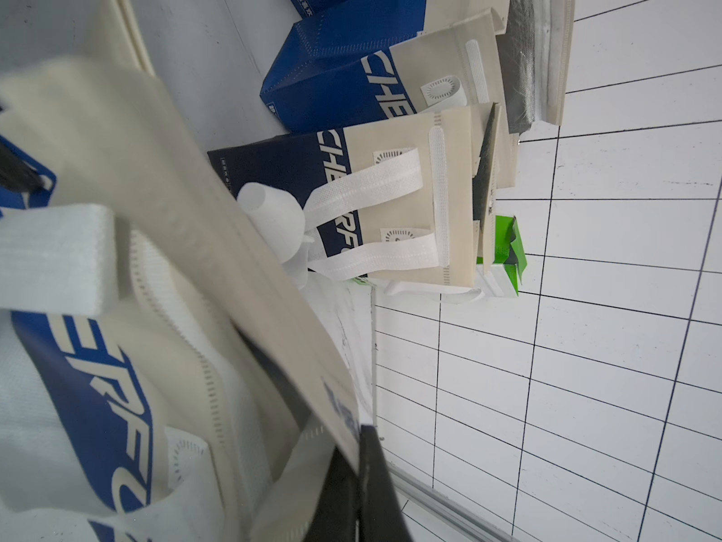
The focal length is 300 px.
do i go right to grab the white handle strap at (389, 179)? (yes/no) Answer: yes
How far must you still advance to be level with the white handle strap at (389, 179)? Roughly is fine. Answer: 0.15 meters
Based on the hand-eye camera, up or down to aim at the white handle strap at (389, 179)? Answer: up
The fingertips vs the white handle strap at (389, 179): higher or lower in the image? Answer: lower
